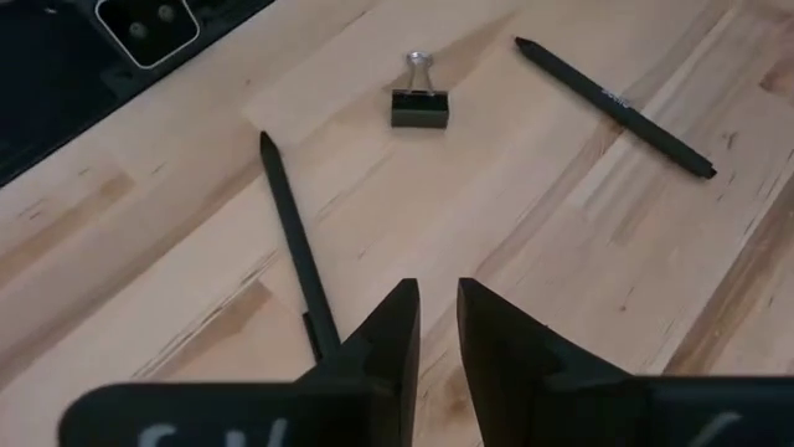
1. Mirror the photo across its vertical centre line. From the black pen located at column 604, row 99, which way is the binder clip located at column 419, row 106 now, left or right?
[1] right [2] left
1
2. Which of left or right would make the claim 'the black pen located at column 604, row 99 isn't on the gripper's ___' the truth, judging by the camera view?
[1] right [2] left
2
